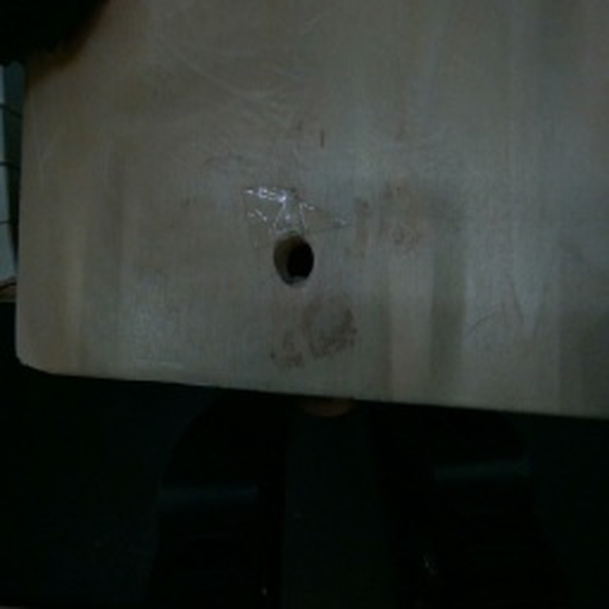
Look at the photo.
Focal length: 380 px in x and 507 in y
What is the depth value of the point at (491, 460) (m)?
0.072 m
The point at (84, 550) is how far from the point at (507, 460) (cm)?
20.5 cm
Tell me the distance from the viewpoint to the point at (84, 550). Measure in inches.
7.5 in
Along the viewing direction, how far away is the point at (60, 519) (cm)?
19.3 cm
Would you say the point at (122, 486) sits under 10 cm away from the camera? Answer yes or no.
No
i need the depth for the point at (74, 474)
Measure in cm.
19.2 cm
